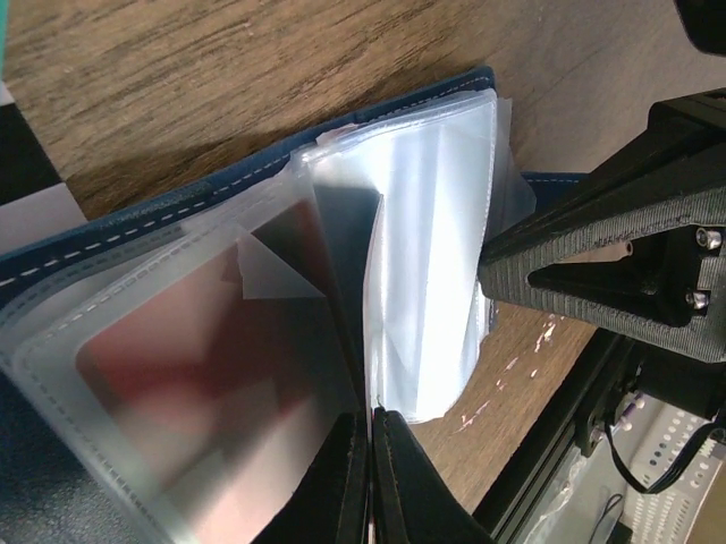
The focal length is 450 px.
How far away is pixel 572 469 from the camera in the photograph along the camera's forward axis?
35.9cm

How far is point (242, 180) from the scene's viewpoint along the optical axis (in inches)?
3.56

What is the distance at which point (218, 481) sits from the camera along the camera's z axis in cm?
10.4

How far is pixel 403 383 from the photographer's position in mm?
138

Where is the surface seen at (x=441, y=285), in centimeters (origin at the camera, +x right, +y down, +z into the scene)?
(2.2, 0.3, 13.3)

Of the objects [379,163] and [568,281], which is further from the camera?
[568,281]

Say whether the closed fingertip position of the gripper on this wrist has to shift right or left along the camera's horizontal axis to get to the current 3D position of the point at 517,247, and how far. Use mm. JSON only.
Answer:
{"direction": "right", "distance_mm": 47}

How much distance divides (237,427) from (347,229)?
0.054 metres

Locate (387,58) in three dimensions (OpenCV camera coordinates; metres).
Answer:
(0.005, -0.055, 0.111)

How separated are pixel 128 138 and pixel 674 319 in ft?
0.511

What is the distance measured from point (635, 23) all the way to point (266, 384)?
233 mm

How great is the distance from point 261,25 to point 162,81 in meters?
0.023

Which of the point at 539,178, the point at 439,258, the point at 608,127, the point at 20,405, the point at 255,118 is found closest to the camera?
the point at 20,405

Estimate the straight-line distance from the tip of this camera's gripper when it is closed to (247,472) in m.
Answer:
0.037

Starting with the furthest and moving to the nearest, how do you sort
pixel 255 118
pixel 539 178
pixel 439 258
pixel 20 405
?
pixel 539 178
pixel 439 258
pixel 255 118
pixel 20 405

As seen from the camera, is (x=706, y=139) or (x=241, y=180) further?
(x=706, y=139)

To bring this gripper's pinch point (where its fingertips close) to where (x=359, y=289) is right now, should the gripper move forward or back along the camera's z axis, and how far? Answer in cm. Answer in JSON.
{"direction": "forward", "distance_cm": 2.4}

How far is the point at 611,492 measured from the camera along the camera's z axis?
0.558m

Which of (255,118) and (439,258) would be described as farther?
(439,258)

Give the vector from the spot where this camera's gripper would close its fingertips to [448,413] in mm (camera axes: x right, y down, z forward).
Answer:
(35, 25, 98)

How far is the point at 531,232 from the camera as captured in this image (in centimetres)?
14.0

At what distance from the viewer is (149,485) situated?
9.0cm

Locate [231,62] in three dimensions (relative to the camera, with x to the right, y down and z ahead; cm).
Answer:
(-2.6, -4.1, 8.5)

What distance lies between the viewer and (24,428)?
0.073m

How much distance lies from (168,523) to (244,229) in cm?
6.7

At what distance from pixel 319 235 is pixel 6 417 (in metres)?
0.066

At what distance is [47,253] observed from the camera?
70 mm
